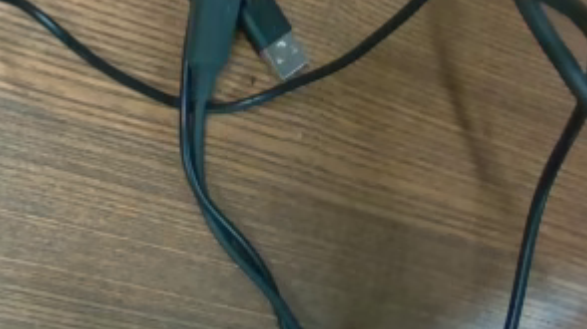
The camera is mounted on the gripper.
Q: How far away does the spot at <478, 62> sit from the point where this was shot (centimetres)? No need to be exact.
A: Measured from the camera, the spot at <478, 62> is 26 cm away.
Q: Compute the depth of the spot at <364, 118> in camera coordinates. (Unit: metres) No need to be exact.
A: The camera sees the spot at <364, 118> at a depth of 0.24 m.
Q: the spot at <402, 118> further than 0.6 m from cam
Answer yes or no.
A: No
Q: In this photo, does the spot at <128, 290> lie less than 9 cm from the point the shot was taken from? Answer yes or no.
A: No
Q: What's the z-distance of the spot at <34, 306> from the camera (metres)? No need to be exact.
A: Seen from the camera, the spot at <34, 306> lies at a depth of 0.20 m.
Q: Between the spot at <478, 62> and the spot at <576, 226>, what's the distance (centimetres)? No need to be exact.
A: The distance separating the spot at <478, 62> and the spot at <576, 226> is roughly 8 cm.
